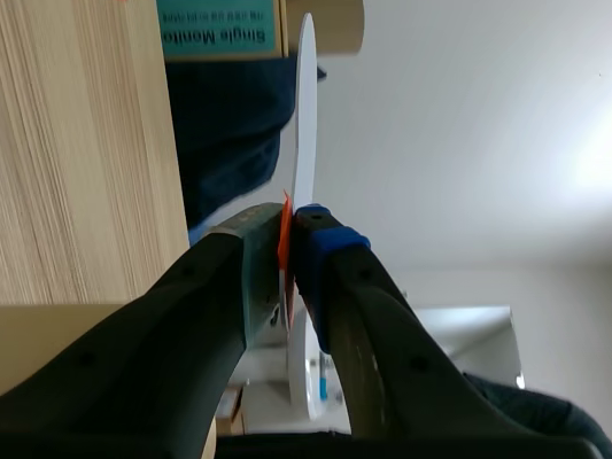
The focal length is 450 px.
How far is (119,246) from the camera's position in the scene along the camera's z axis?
353 millimetres

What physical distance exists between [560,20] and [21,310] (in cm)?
123.2

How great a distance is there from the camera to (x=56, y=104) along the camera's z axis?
27.8 cm

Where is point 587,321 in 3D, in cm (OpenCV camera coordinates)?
(149.5, 49.4, 230.4)

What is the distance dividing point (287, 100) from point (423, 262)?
201.7 cm

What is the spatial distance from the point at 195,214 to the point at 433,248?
180.2cm

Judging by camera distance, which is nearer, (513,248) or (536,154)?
(536,154)

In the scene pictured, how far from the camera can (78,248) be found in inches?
11.82

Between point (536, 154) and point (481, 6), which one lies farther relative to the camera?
point (536, 154)

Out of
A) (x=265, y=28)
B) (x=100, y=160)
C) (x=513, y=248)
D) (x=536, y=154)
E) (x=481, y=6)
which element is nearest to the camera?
(x=100, y=160)

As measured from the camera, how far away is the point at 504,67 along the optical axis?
45.70 inches

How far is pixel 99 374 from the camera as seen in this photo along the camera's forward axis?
0.063 metres

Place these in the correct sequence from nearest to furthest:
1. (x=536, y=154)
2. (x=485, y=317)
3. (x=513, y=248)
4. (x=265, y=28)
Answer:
(x=265, y=28) → (x=536, y=154) → (x=513, y=248) → (x=485, y=317)

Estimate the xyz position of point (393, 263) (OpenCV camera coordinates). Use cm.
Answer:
(47.8, 18.4, 244.9)

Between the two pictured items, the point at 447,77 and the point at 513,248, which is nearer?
the point at 447,77

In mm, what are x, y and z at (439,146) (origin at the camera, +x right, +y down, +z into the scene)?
(455, -285, 1501)

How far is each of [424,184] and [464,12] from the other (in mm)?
787

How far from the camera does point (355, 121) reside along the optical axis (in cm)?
140.8

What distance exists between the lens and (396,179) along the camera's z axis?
5.582 ft

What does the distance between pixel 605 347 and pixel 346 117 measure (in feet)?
6.341

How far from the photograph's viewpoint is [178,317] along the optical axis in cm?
7.8

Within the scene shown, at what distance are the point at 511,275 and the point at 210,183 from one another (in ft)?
7.376

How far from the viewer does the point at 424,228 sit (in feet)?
6.780
